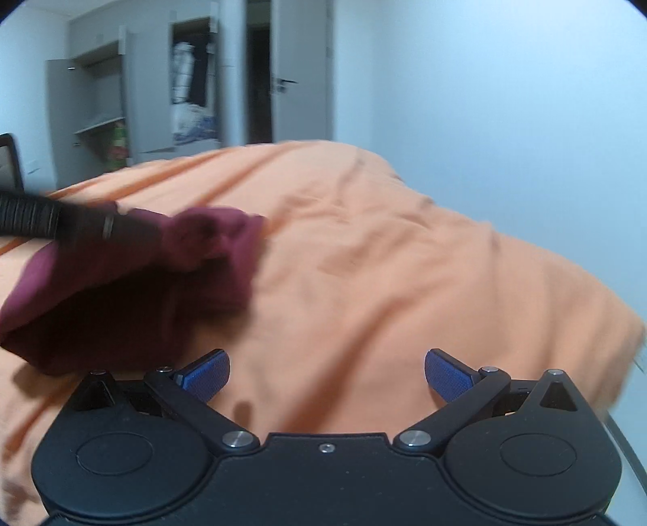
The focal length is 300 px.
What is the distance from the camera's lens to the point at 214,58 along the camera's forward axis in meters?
2.212

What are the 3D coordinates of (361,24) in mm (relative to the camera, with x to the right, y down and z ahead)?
(362, -2595, 2308)

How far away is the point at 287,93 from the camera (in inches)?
84.91

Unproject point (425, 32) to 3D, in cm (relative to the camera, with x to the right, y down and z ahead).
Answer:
(71.2, -174.7, 155.6)

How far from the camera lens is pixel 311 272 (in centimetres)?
23.8

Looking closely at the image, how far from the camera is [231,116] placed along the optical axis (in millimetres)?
2580

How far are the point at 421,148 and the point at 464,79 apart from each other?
2.403 feet

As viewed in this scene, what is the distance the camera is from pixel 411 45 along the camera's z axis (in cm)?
178.5

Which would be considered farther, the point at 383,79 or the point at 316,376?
the point at 383,79

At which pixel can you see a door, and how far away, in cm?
(303, 69), 221.6 cm

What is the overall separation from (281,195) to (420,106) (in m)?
2.053

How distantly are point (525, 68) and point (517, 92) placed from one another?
0.476 feet

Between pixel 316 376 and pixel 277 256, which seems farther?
pixel 277 256

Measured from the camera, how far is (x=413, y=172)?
7.411 ft

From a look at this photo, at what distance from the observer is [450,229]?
345 millimetres

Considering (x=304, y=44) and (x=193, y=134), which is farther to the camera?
(x=193, y=134)

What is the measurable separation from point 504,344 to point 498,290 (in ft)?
0.178

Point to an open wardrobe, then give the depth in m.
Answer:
(190, 81), 2.359 m

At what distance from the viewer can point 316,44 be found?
2.239 meters

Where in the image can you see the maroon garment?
(134,291)
